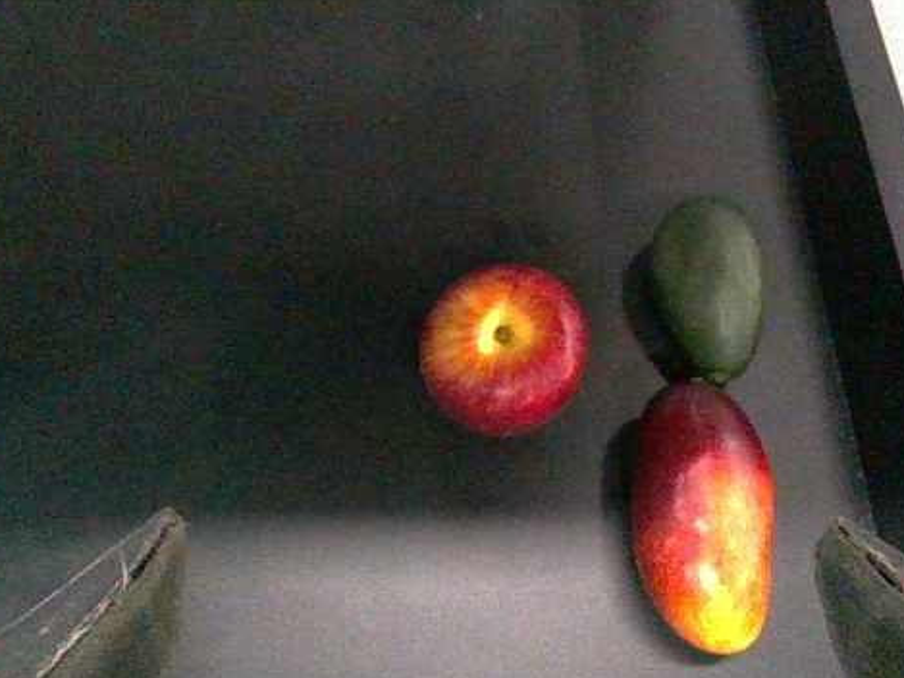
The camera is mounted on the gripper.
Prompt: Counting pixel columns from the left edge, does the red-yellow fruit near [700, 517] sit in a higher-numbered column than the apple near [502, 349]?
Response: Yes

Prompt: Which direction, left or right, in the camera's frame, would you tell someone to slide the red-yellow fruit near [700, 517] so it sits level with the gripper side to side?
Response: Left

